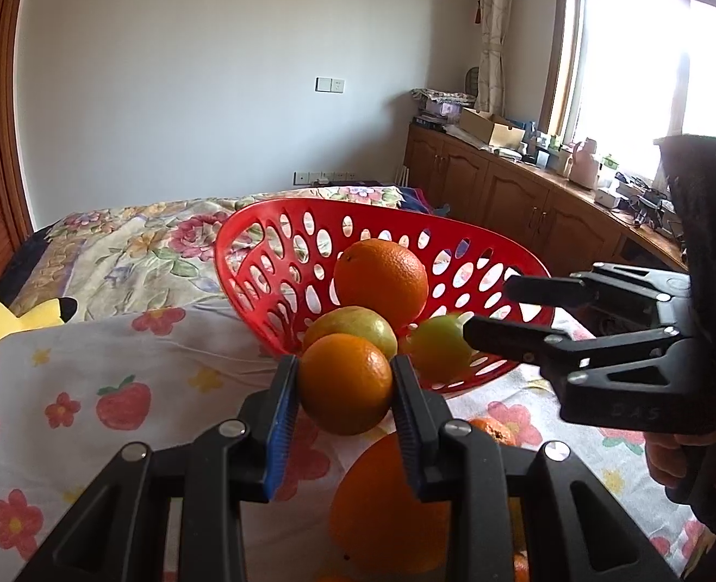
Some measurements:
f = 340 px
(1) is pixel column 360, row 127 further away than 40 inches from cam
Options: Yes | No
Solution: Yes
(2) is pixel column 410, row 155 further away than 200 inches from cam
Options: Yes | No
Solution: No
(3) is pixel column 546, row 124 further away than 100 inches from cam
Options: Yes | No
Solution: No
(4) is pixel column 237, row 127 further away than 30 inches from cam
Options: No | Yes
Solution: Yes
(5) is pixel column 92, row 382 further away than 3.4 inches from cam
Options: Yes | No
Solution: Yes
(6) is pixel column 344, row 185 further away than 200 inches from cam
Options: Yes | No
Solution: No
